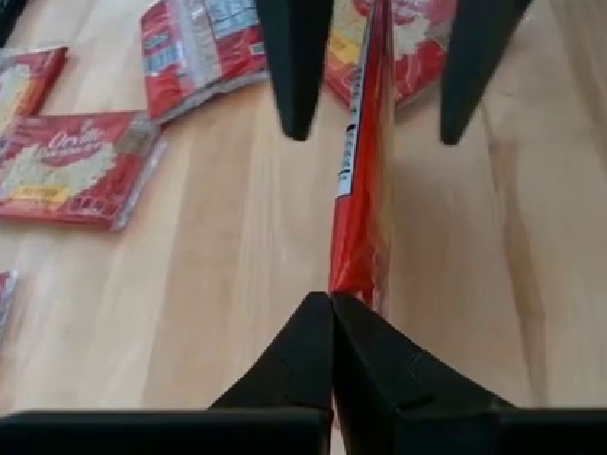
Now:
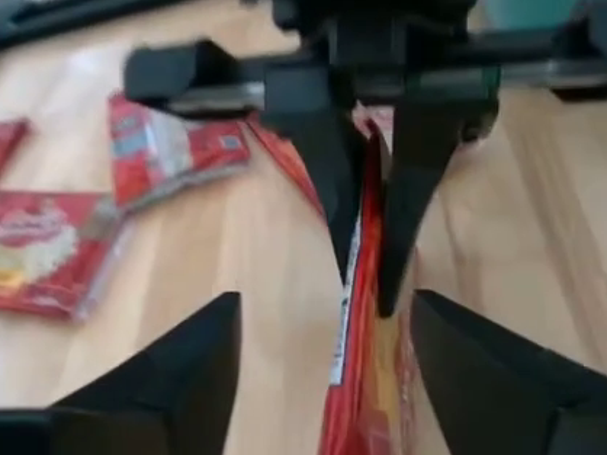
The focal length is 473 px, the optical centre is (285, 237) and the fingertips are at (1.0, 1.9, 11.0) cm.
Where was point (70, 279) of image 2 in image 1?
[110, 191]
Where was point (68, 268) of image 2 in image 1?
[108, 181]
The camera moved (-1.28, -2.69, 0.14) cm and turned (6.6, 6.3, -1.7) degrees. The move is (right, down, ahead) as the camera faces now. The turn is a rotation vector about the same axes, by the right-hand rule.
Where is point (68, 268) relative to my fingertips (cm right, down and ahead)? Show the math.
In image 1: (108, 181)
Lens distortion: small
Without the rotation = (108, 181) rotated by (-6.6, -6.3, 1.7) degrees = (49, 228)
Shift in y = 228 - 268 = -40 px
Pixels from centre = 228 - 237 = -9 px
Depth = (focal length * move down - pixels from centre * move ahead) / shift = (473 * (-2.69) - (-9) * 0.14) / (-40) = (-1272.37 - (-1.26)) / (-40) = -1271.11 / (-40) = 31.8 cm
Right of the camera = (x - centre x) * depth / focal length = (68 - 285) * 31.8 / 473 = -14.6 cm
Down from the camera = (y - centre y) * depth / focal length = (268 - 237) * 31.8 / 473 = 2.1 cm
Offset = (right, down, depth) - fingertips = (-14.6, 2.1, 31.8) - (1.0, 1.9, 11.0) = (-15.6, 0.2, 20.8) cm
Is that point where the fingertips would close? no
